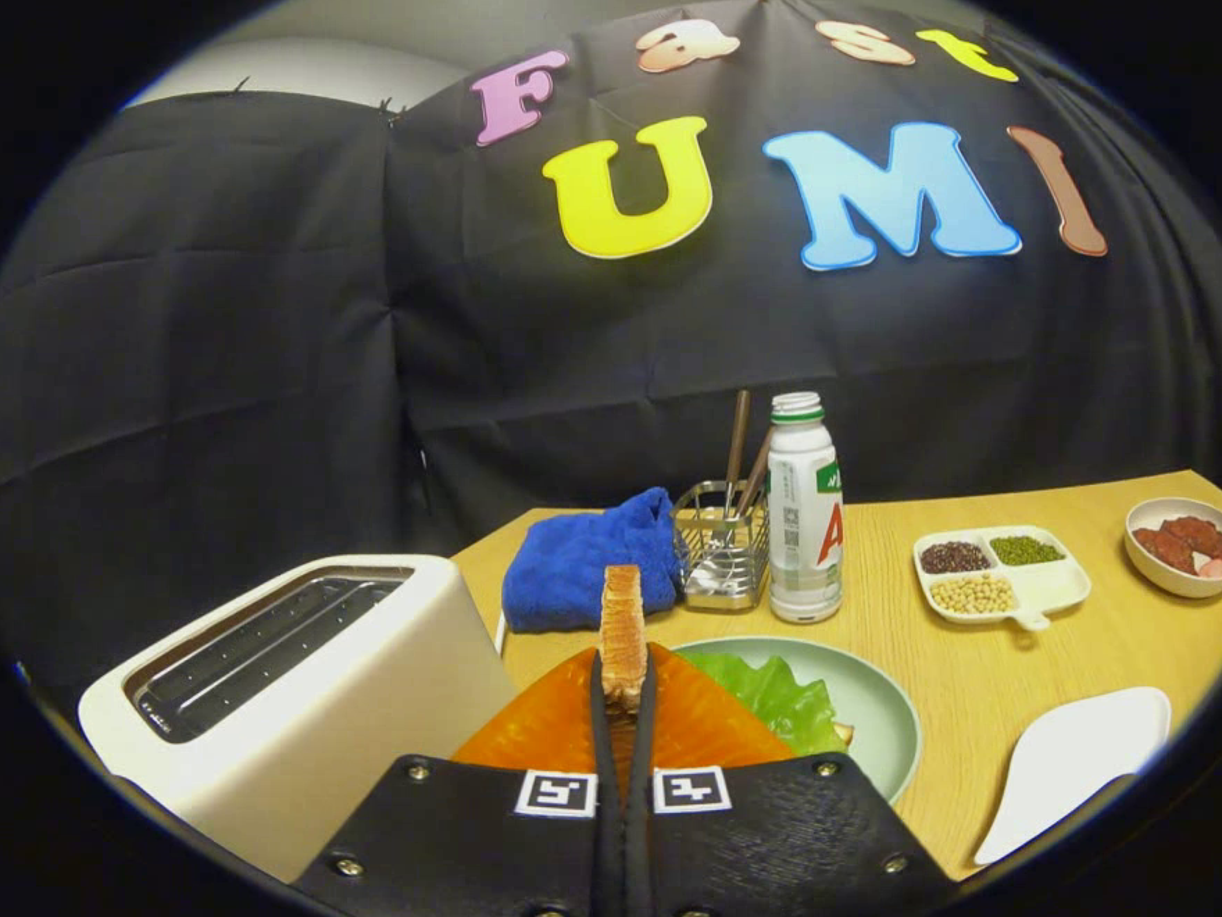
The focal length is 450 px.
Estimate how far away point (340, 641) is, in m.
0.123
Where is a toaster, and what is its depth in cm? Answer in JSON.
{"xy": [332, 677], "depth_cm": 10.5}
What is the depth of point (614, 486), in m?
0.800
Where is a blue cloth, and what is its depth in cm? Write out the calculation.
Pixel: (574, 545)
Endpoints: (503, 591), (673, 544)
Size in pixels = √((673 − 503)² + (591 − 544)²) = 176 px
Actual size ≈ 17.0 cm
Distance = focal length × actual size / size in pixels = 450 × 17.0 / 176 = 43.5 cm
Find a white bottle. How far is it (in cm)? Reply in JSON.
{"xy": [801, 450], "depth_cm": 31.7}
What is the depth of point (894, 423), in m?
0.579
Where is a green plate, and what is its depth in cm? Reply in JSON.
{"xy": [869, 700], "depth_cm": 20.5}
